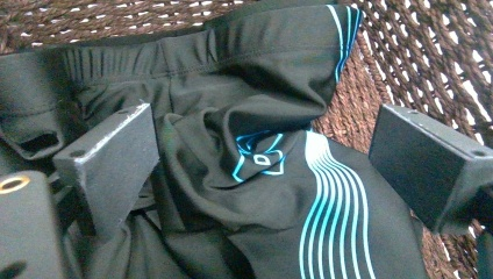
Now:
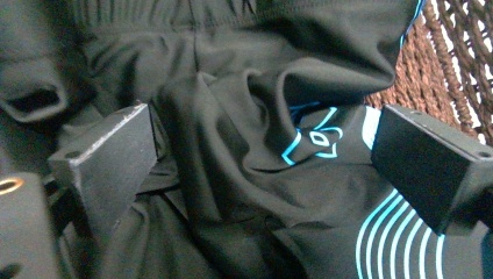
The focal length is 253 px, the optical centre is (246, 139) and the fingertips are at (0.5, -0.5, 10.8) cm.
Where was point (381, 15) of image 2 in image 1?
[311, 60]
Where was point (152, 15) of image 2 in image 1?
[135, 67]
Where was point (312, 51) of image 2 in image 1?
[261, 89]
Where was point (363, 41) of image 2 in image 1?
[298, 80]
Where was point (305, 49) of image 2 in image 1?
[257, 88]
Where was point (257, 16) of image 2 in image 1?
[218, 64]
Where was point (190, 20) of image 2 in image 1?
[165, 69]
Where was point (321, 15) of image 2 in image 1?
[264, 62]
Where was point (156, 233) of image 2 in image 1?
[137, 246]
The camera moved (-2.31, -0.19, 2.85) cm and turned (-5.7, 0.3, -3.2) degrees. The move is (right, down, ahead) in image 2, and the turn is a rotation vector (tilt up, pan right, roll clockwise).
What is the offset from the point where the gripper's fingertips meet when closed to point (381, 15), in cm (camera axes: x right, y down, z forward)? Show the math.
In image 1: (311, 60)
Lens distortion: small
Corrected for the turn = (311, 60) rotated by (5.7, -0.3, 3.2) degrees = (317, 35)
Shift in x = 317 − 381 = -64 px
Pixels from centre = 317 − 246 = 71 px
Depth = (focal length × move right − pixels from centre × move ahead) / shift = (253 × (-2.31) − 71 × 2.85) / (-64) = (-584.43 − 202.35) / (-64) = -786.78 / (-64) = 12.3 cm
Right of the camera ≈ 6.7 cm
Down from the camera ≈ -6.1 cm
Offset = (right, down, depth) − fingertips = (6.7, -6.1, 12.3) − (0.5, -0.5, 10.8) = (6.2, -5.6, 1.5) cm
Between the fingers? no
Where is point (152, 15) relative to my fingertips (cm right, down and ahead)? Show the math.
In image 1: (135, 67)
Lens distortion: small
Corrected for the turn = (135, 67) rotated by (5.7, -0.3, 3.2) degrees = (134, 32)
Shift in x = 134 − 152 = -18 px
Pixels from centre = 134 − 246 = -112 px
Depth = (focal length × move right − pixels from centre × move ahead) / shift = (253 × (-2.31) − (-112) × 2.85) / (-18) = (-584.43 − (-319.2)) / (-18) = -265.23 / (-18) = 14.7 cm
Right of the camera = (x − centre x) × depth / focal length = (152 − 246) × 14.7 / 253 = -5.5 cm
Down from the camera = (y − centre y) × depth / focal length = (15 − 139) × 14.7 / 253 = -7.2 cm
Offset = (right, down, depth) − fingertips = (-5.5, -7.2, 14.7) − (0.5, -0.5, 10.8) = (-6.0, -6.7, 3.9) cm
Between the fingers? no
